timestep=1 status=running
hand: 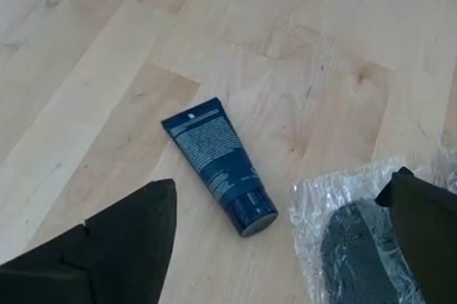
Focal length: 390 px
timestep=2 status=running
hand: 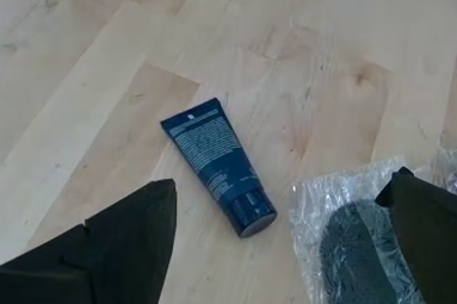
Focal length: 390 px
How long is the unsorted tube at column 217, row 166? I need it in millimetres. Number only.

98

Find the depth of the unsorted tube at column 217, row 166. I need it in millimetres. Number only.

251

